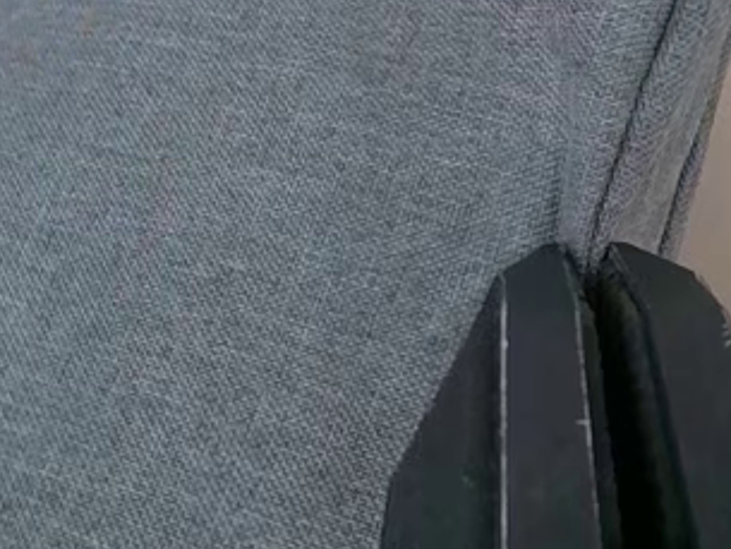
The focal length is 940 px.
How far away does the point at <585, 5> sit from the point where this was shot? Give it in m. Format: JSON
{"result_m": 0.11}

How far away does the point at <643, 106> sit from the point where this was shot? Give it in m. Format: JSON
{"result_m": 0.10}

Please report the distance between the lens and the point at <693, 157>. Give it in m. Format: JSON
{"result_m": 0.11}

